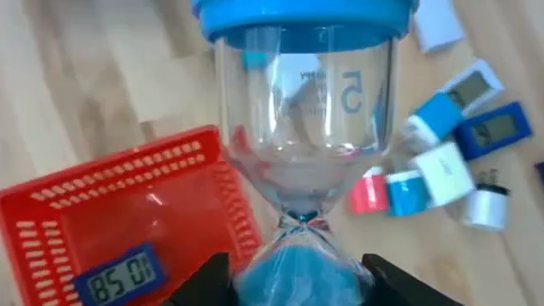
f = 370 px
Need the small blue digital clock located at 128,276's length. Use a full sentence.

Tip to tip, the small blue digital clock located at 128,276 measures about 60 millimeters.

